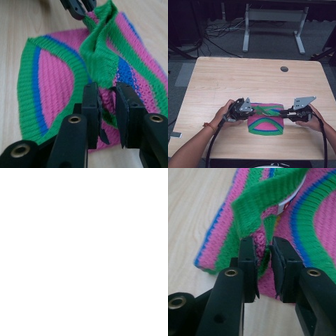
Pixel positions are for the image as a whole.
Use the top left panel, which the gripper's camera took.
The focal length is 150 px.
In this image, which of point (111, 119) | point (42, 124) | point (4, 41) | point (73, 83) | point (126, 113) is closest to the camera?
point (126, 113)

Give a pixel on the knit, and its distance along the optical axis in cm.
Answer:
[51,80], 18.1 cm

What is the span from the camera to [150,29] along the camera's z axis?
0.232 m

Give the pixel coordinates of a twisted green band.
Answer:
[100, 52]

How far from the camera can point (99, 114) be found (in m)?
0.080

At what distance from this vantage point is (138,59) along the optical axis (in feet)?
0.579

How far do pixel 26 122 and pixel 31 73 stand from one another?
61 mm

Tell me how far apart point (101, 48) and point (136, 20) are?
137mm

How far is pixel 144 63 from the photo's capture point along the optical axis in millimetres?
172

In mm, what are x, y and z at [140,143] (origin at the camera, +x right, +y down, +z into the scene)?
(28, 30, 74)

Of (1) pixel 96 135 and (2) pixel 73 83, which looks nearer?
(1) pixel 96 135

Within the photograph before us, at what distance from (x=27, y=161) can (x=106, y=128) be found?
0.088 metres

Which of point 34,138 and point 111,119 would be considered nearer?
point 111,119

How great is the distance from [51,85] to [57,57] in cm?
4.1

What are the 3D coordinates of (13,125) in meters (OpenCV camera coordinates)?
(-0.069, 0.041, 0.154)

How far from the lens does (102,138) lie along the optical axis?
0.128 metres

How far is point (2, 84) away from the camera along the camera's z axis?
0.596ft

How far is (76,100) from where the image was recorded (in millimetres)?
163

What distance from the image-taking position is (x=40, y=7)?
266 mm
